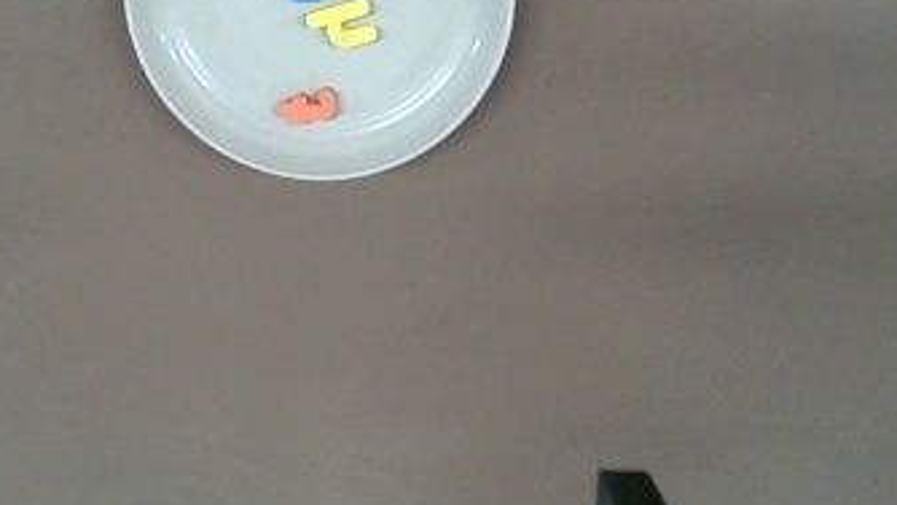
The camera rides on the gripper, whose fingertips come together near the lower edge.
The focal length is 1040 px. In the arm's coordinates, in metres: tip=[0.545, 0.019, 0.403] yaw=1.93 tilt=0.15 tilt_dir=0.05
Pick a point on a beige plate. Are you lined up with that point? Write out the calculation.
Beige plate: pixel (208, 71)
Spot straight below the gripper: (376, 29)
Gap right in the picture: about -0.091 m
Gap up in the picture: about -0.023 m
Picture right, in the arm's axes = (cos(yaw), sin(yaw)) = (cos(1.93), sin(1.93)) = (-0.352, 0.936)
Picture up, in the arm's axes = (-sin(yaw), cos(yaw)) = (-0.936, -0.352)
Move = gap right * picture right + gap up * picture up = -0.091 * (-0.352, 0.936) + (-0.023) * (-0.936, -0.352) = (0.054, -0.077) m
Target = tip + move = (0.545, 0.019) + (0.054, -0.077) = (0.599, -0.058) m
Length of the move = sqrt(0.054^2 + (-0.077)^2) = 0.094 m
Lined up (within 0.02 m)? 0.094 >= 0.02, so no
